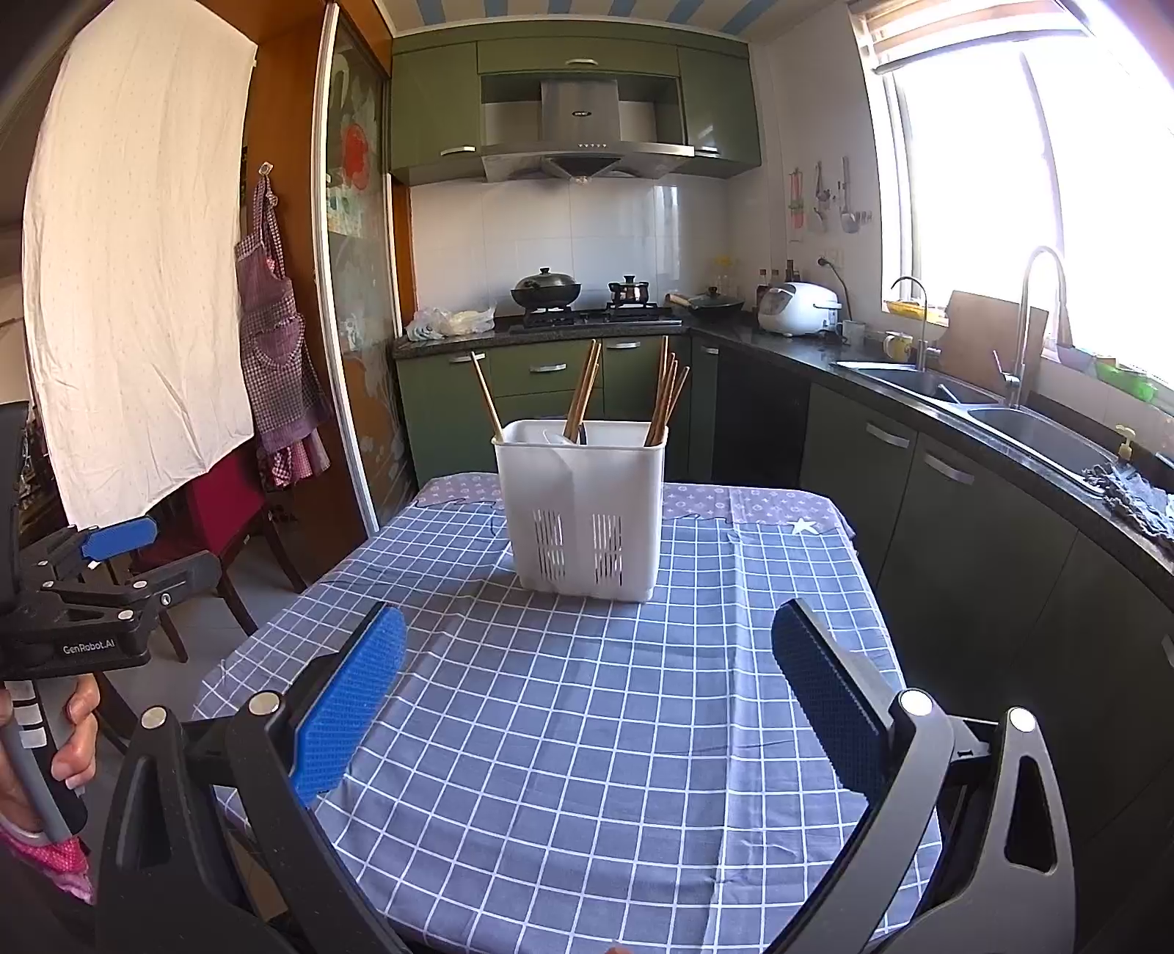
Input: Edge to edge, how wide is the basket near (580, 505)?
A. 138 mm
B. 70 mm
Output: A. 138 mm
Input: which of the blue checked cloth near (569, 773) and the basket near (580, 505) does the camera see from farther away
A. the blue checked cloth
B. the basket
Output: B. the basket
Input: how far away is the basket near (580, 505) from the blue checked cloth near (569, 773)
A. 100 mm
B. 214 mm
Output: B. 214 mm
